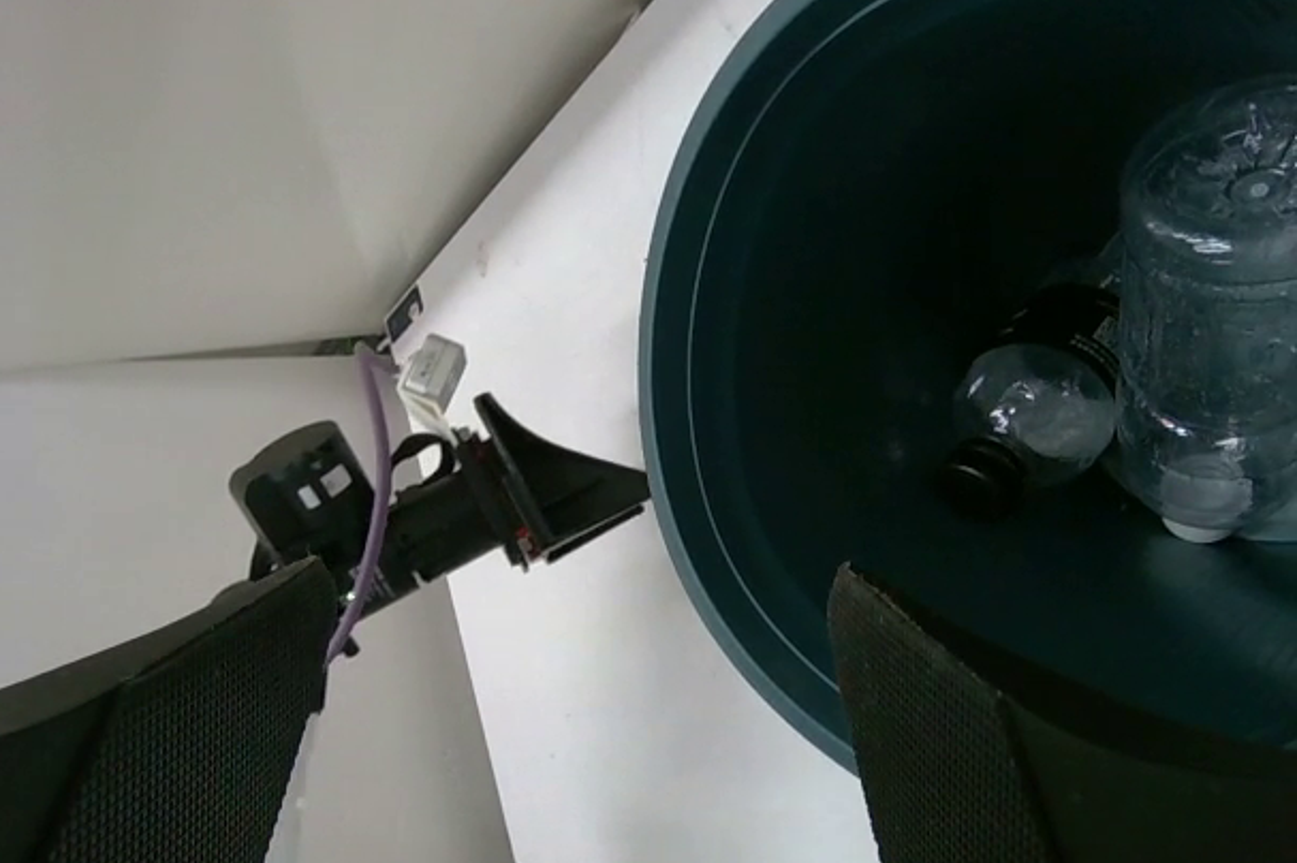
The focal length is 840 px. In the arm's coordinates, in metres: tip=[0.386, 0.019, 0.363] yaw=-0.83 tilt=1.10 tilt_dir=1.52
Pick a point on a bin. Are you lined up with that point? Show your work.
Bin: at (909, 142)
Going straight down, the gripper lands at: (1169, 449)
Offset right in the picture ≈ -0.058 m
Offset up in the picture ≈ 0.102 m
Picture right, in the arm's axes = (cos(yaw), sin(yaw)) = (cos(-0.83), sin(-0.83)) = (0.675, -0.738)
Picture up, in the arm's axes = (-sin(yaw), cos(yaw)) = (0.738, 0.675)
Move = offset right * picture right + offset up * picture up = -0.058 * (0.675, -0.738) + 0.102 * (0.738, 0.675) = (0.036, 0.112) m
Target = tip + move = (0.386, 0.019) + (0.036, 0.112) = (0.422, 0.131) m
Distance to move = sqrt(0.036^2 + 0.112^2) = 0.118 m
Lined up (within 0.02 m)? 0.118 >= 0.02, so no
